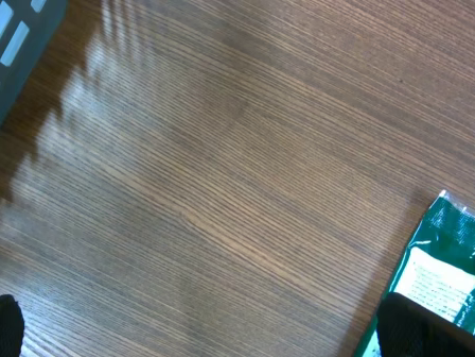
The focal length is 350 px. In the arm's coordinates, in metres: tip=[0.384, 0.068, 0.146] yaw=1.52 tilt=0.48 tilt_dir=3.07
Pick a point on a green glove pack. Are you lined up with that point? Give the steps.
Green glove pack: pixel (467, 274)
Spot straight below the gripper: (198, 242)
Error right in the image ≈ 0.195 m
Error up in the image ≈ -0.021 m
Image right, in the arm's axes = (cos(yaw), sin(yaw)) = (cos(1.52), sin(1.52)) = (0.051, 0.999)
Image up, in the arm's axes = (-sin(yaw), cos(yaw)) = (-0.999, 0.051)
Move = error right × image right + error up × image up = 0.195 × (0.051, 0.999) + (-0.021) × (-0.999, 0.051) = (0.031, 0.194) m
Target = tip + move = (0.384, 0.068) + (0.031, 0.194) = (0.415, 0.262) m
Distance to move = √(0.031² + 0.194²) = 0.196 m
Lined up (within 0.02 m)? 0.196 ≥ 0.02, so no
